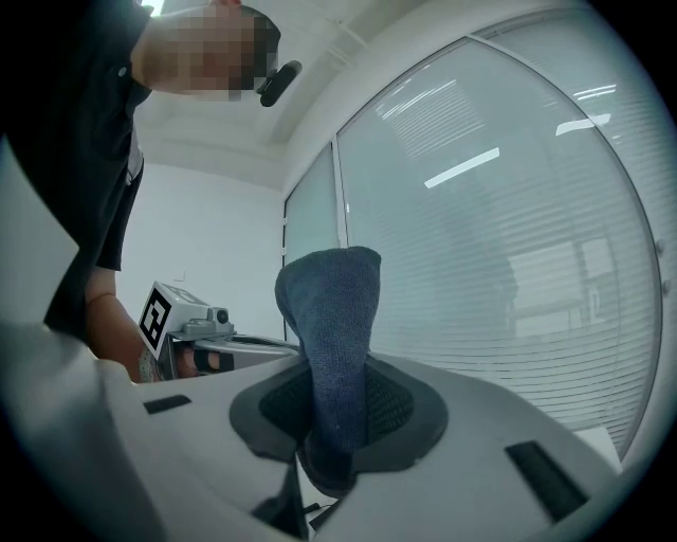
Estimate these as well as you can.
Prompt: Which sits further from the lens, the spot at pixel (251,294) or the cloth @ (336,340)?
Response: The spot at pixel (251,294)

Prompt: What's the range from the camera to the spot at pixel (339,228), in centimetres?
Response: 83.7 centimetres

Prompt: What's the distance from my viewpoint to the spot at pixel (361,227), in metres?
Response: 0.739 metres

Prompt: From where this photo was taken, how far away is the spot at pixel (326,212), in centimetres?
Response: 96.4 centimetres

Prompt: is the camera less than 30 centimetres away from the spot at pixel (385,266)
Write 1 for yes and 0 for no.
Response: 0

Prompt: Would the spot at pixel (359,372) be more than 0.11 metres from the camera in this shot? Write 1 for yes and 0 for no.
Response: 0

